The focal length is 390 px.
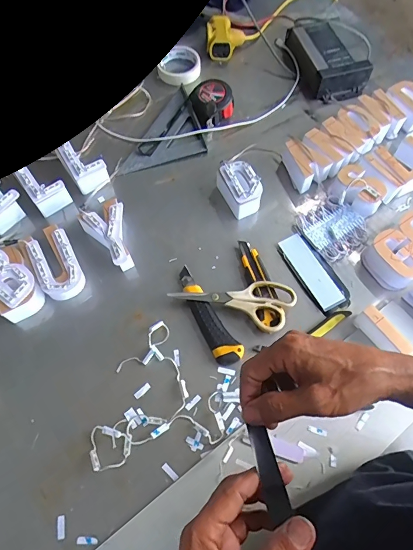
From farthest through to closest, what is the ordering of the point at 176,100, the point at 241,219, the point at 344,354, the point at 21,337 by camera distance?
the point at 176,100, the point at 241,219, the point at 21,337, the point at 344,354

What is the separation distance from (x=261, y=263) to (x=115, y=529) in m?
0.415

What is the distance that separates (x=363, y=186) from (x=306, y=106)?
0.239m

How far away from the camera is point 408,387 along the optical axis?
30.1 centimetres

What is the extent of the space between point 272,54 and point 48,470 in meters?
0.862

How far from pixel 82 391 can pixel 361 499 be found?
381 mm

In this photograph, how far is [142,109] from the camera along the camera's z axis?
2.608ft

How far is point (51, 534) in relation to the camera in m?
0.482

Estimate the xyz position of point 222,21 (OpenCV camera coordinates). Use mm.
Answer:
(34, -543, 829)

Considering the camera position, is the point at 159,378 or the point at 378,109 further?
the point at 378,109

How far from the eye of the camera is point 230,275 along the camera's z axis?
2.052 feet

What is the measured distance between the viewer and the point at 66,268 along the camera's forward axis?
59.7cm

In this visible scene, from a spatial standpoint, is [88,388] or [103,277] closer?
[88,388]

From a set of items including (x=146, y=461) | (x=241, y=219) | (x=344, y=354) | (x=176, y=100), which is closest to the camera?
(x=344, y=354)

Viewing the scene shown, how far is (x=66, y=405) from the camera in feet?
1.798

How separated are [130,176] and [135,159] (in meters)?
0.036

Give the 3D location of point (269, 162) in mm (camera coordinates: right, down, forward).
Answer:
(117, -209, 717)

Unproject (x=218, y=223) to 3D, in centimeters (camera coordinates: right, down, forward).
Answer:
(2.1, -9.0, 67.1)

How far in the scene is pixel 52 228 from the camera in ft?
2.064

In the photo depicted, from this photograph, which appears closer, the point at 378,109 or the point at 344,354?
the point at 344,354

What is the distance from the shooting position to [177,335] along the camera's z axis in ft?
1.934

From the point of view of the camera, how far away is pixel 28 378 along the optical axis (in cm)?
56.3

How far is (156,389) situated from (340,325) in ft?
0.984
